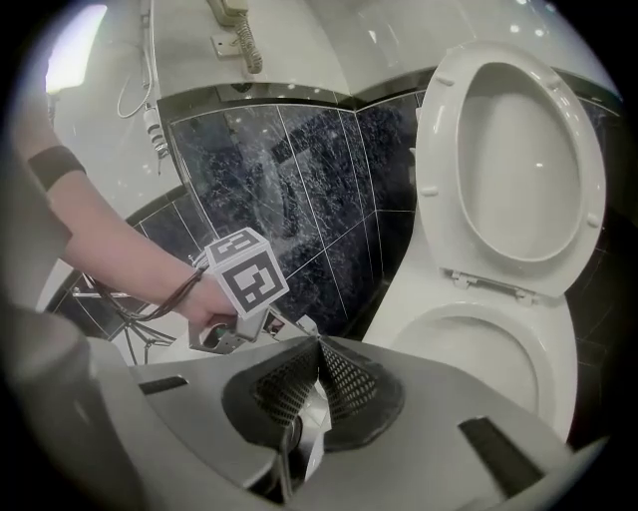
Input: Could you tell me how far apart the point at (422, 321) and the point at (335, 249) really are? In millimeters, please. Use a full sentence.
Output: Measured point to point, the point at (422, 321) and the point at (335, 249) are 323 mm apart.
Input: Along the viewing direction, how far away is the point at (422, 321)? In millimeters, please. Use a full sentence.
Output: The depth of the point at (422, 321) is 229 mm.
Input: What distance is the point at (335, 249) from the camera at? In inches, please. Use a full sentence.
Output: In camera coordinates, the point at (335, 249) has a depth of 19.1 in.
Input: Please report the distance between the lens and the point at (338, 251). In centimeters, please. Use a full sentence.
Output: The distance between the lens and the point at (338, 251) is 49.8 cm.
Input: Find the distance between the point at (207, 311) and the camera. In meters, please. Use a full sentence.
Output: The point at (207, 311) has a depth from the camera of 0.153 m.
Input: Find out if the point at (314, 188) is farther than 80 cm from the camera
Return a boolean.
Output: False
